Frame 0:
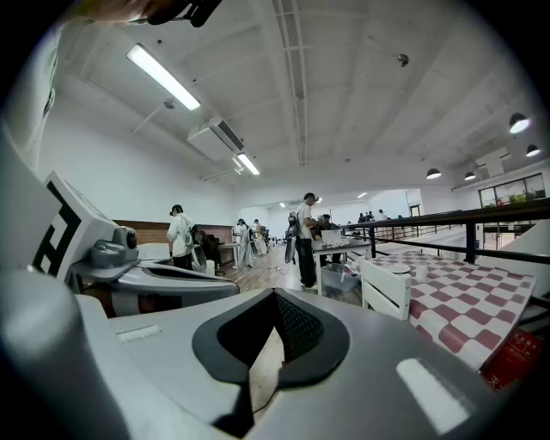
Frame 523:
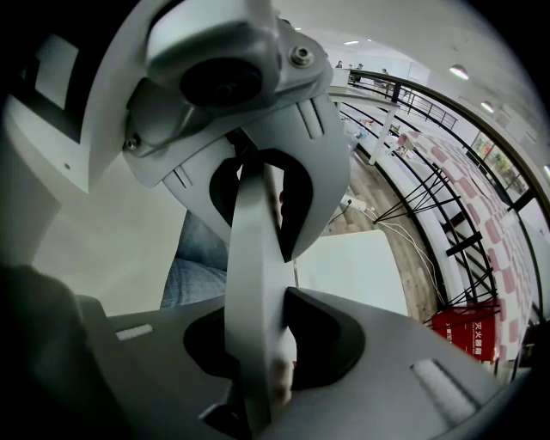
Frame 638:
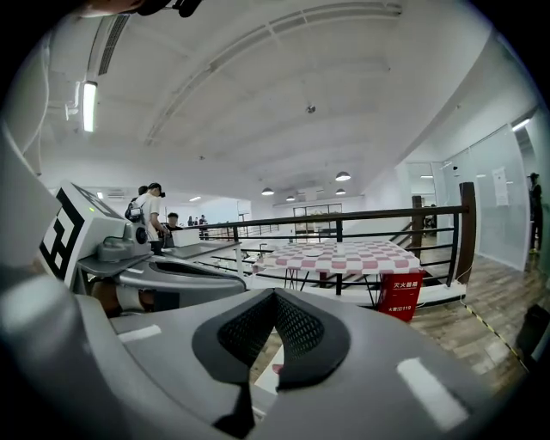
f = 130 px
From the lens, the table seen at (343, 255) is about 2.6 ft away.
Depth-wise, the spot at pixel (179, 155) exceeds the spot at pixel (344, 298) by 6.3 ft.
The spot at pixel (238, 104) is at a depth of 7.3 ft.
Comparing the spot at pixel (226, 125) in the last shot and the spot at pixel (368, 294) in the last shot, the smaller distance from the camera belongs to the spot at pixel (368, 294) in the last shot.
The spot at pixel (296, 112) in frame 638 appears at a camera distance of 8.5 ft.
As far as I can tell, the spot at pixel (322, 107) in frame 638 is 7.9 ft from the camera.
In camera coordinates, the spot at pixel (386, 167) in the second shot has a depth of 3.6 ft.
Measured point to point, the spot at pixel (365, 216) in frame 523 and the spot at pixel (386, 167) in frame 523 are 2.4 ft apart.
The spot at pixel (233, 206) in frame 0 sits 16.2 ft from the camera.
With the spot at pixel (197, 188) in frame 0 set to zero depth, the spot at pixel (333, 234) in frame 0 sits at -3.8 ft.
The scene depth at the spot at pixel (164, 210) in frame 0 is 7.5 ft.
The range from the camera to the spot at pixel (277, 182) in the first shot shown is 15.1 ft.
